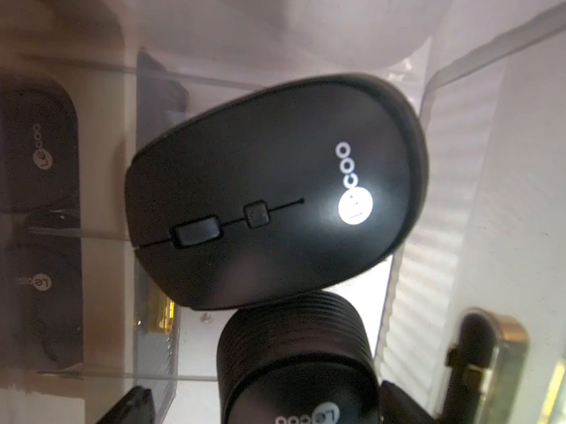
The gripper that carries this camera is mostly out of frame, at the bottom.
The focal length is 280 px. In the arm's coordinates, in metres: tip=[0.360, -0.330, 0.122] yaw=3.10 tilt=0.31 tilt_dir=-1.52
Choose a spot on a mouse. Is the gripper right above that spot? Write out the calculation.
Mouse: pixel (298, 414)
Where the gripper would land: (262, 402)
Error right in the image ≈ 0.012 m
Error up in the image ≈ -0.002 m
Image right, in the arm's axes = (cos(yaw), sin(yaw)) = (cos(3.10), sin(3.10)) = (-0.999, 0.042)
Image up, in the arm's axes = (-sin(yaw), cos(yaw)) = (-0.042, -0.999)
Move = error right * image right + error up * image up = 0.012 * (-0.999, 0.042) + (-0.002) * (-0.042, -0.999) = (-0.012, 0.003) m
Goal = tip + move = (0.360, -0.330) + (-0.012, 0.003) = (0.348, -0.327) m
Length of the move = sqrt((-0.012)^2 + 0.003^2) = 0.012 m
Lined up (within 0.02 m)? 0.012 < 0.02, so yes
